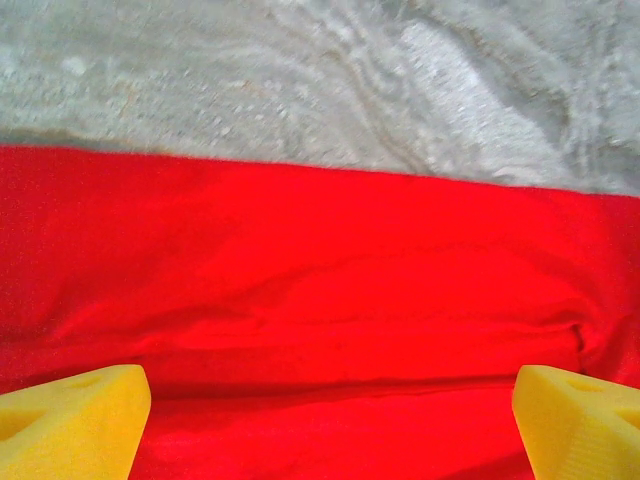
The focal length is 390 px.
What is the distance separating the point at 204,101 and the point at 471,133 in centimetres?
19.1

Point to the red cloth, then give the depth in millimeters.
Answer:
(320, 260), 240 millimeters

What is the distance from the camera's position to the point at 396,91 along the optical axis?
27.2 cm

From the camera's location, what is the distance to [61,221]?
0.649ft

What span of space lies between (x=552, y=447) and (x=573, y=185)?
308 millimetres

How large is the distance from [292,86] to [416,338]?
18.2 centimetres

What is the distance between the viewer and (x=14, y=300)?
190 mm

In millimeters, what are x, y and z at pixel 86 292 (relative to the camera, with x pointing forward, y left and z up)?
(200, 123, -27)

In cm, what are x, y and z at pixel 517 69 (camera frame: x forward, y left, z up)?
(31.1, -15.4, 13.7)

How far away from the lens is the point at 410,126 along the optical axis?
274 millimetres

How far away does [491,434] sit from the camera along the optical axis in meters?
0.278

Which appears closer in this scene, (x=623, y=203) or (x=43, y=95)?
(x=43, y=95)

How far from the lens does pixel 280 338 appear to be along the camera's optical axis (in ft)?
0.760

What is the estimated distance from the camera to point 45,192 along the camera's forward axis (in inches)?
7.71

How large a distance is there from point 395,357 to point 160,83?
0.718 ft

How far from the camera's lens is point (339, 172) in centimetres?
24.9

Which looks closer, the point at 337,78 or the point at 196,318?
the point at 196,318

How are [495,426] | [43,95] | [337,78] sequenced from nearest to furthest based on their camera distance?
[43,95] → [337,78] → [495,426]
